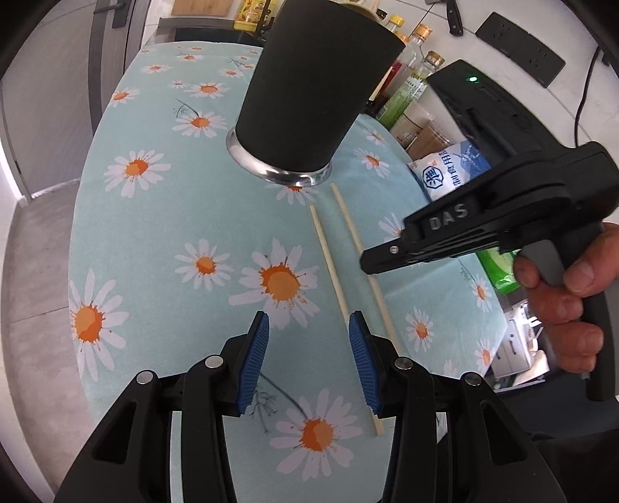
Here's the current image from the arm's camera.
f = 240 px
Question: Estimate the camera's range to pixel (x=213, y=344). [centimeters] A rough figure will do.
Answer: It's about 13 centimeters away.

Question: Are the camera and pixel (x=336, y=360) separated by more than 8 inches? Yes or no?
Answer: no

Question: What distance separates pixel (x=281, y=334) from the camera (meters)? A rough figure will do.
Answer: Pixel (x=281, y=334) sits about 0.15 meters away.

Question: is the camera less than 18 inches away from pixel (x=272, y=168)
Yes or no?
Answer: yes

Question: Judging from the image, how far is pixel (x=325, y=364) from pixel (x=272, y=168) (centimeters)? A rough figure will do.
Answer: Just about 17 centimeters.

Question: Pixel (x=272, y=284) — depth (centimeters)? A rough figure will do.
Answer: Roughly 16 centimeters.

